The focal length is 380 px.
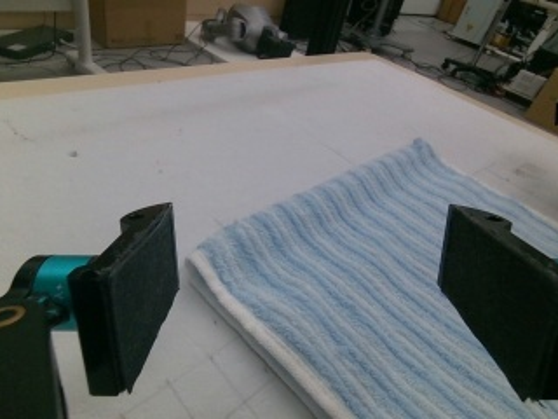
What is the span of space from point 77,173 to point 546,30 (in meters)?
3.99

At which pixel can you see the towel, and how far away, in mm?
(389,217), 273 mm

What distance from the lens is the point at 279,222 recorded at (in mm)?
231

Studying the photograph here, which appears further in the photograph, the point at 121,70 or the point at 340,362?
the point at 121,70

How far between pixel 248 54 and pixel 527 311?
2503 mm

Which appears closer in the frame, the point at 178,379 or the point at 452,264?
the point at 452,264

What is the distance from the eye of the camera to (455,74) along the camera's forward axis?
10.521 feet

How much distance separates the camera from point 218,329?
0.17m

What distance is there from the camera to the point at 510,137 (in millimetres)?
473

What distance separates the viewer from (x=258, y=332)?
0.573ft

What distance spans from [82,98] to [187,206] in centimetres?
16.0

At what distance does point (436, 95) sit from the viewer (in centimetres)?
54.3

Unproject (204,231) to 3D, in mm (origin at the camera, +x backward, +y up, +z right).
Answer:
(-221, -13, -43)

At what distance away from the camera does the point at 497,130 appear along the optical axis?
0.48 metres

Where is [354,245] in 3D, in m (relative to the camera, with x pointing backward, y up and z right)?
(-0.241, -0.023, 0.048)

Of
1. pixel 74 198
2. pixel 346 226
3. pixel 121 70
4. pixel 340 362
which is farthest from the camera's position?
pixel 121 70

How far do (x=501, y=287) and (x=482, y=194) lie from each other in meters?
0.28

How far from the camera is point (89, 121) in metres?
0.29
